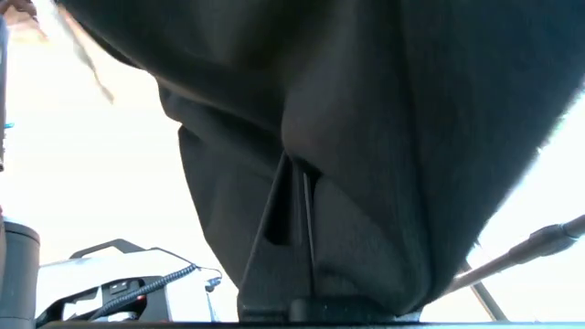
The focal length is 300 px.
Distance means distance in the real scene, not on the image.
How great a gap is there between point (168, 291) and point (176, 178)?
1.875 feet

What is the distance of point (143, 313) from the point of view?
0.747 m

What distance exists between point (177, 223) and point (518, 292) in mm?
1247

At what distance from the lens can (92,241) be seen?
1059mm

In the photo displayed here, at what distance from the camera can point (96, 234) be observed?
1.075 m

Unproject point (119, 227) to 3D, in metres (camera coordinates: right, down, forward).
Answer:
(-0.639, 0.232, 1.103)

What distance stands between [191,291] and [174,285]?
50 millimetres

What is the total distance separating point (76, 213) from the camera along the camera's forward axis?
110.5cm

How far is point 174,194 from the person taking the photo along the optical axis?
121.8 centimetres

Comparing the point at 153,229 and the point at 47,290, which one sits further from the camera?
the point at 153,229

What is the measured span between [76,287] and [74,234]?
14.90 inches

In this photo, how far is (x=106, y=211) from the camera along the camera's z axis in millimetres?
1132

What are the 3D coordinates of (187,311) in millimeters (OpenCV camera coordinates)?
(-264, 378, 762)

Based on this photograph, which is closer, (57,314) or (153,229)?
(57,314)

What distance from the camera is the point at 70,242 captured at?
104.6 centimetres

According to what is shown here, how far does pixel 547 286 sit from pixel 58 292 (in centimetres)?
141.8

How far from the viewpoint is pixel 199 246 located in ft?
3.554

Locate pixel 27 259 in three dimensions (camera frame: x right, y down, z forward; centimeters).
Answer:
(-35.7, 12.8, 39.9)

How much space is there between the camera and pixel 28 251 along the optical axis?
0.403 meters

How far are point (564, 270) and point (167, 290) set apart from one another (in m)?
1.126
